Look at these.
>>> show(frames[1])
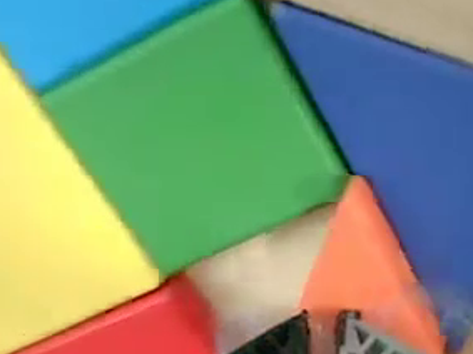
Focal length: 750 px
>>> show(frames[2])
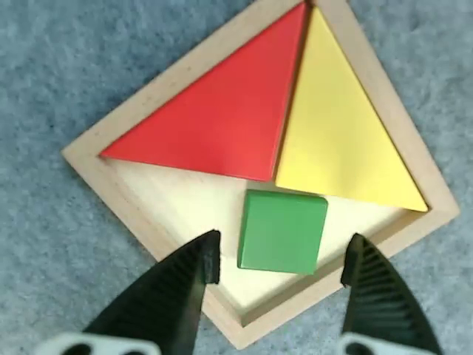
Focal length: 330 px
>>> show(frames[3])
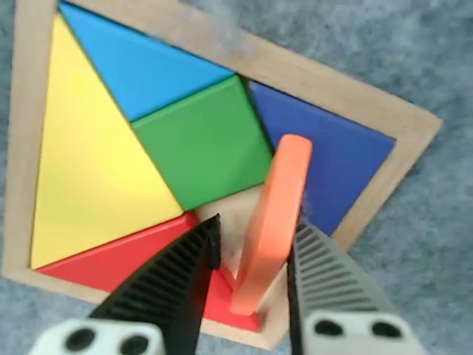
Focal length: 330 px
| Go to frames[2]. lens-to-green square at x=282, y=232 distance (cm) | 14 |
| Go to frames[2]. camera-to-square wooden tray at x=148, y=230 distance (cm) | 14 |
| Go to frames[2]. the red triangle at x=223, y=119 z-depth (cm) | 13 |
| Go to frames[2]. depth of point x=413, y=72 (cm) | 14 |
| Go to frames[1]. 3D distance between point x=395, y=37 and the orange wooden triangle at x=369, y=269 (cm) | 4 |
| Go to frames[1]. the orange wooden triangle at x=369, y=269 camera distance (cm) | 12 |
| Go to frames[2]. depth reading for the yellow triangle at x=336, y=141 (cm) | 13 |
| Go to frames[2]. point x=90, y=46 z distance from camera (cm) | 13 |
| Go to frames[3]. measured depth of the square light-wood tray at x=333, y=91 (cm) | 9 |
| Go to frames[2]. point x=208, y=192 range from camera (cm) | 14 |
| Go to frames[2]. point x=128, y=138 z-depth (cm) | 13 |
